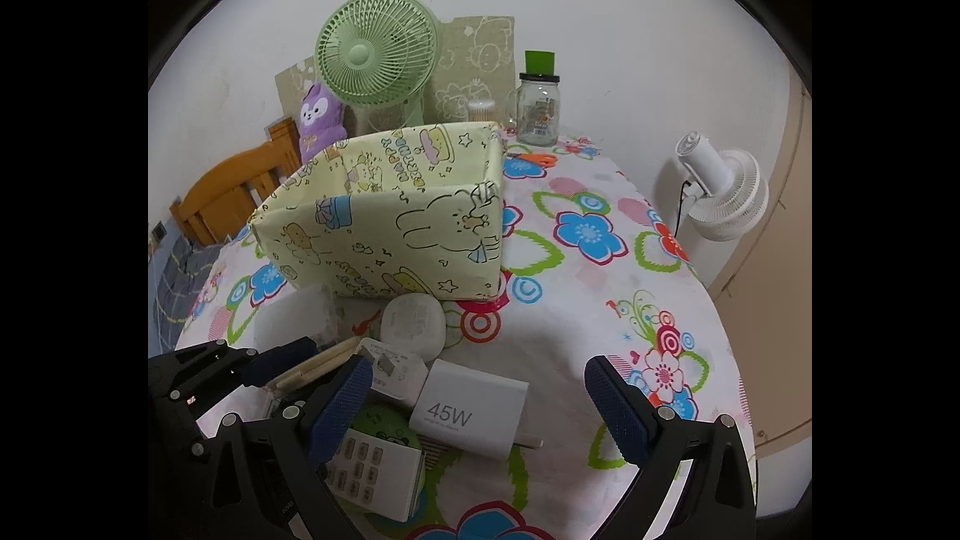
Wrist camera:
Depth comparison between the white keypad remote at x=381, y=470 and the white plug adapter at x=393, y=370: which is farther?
white plug adapter
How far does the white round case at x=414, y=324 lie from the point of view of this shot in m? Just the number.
0.17
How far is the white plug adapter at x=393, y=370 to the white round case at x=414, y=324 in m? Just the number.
0.04
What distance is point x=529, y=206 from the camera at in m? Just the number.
0.28
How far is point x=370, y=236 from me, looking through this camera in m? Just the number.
0.15
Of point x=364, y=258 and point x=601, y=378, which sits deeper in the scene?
point x=364, y=258
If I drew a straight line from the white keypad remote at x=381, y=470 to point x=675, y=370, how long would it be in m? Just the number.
0.21
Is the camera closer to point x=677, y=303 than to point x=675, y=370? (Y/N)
N
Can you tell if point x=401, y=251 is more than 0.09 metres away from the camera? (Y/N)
Y
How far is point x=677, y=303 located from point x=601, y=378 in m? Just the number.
0.16
